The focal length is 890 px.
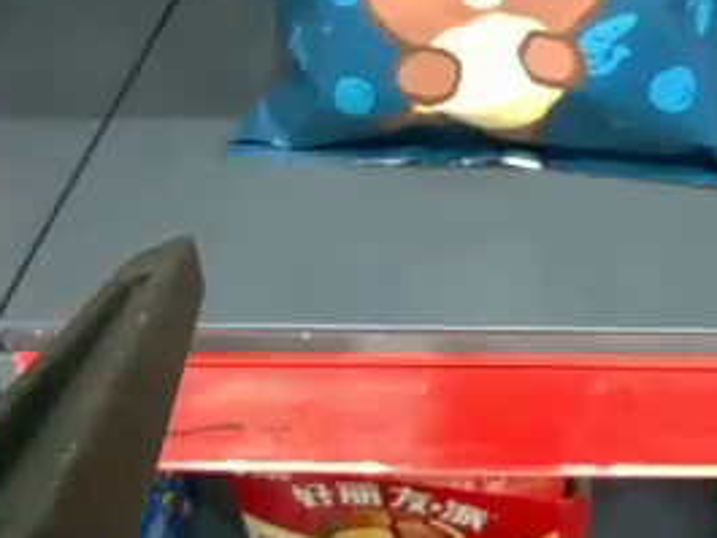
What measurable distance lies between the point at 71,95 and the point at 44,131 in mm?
25

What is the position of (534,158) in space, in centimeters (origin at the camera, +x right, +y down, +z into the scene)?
(6.3, -3.9, 31.1)

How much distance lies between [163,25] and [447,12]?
19.6cm

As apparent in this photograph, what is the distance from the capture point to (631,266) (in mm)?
273

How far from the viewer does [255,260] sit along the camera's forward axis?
297mm

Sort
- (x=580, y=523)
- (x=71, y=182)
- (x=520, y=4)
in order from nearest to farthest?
(x=520, y=4)
(x=71, y=182)
(x=580, y=523)

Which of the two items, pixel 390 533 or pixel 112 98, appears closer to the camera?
pixel 112 98

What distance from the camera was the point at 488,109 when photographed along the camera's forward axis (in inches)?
11.13

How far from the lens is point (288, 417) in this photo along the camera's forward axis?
0.278 m

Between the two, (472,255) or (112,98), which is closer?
(472,255)

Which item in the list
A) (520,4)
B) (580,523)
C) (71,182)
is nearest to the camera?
(520,4)

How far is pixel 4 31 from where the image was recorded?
17.37 inches

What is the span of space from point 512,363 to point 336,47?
0.115 meters

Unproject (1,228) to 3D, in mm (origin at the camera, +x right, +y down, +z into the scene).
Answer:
(-123, -14, 333)

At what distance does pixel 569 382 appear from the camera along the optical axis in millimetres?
258

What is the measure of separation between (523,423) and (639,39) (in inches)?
4.86

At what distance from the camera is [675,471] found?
0.267 metres

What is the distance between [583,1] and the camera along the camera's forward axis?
26.5 centimetres

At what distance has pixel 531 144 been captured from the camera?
31.1 cm

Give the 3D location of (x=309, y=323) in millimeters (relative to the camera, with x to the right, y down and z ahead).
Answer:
(-13, 16, 270)

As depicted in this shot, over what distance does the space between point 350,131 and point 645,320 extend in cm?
11.8

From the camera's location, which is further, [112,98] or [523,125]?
[112,98]

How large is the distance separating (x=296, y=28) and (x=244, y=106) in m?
0.073
